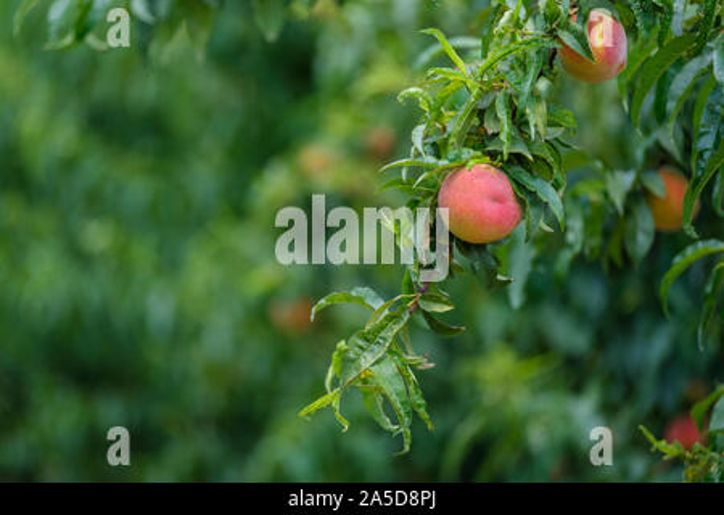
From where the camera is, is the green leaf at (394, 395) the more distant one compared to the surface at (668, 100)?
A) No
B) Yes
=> A) No
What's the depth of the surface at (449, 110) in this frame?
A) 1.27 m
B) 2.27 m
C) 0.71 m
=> A) 1.27 m
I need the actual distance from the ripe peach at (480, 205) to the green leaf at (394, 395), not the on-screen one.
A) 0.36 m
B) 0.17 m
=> B) 0.17 m
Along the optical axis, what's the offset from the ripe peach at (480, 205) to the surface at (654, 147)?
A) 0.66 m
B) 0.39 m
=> B) 0.39 m
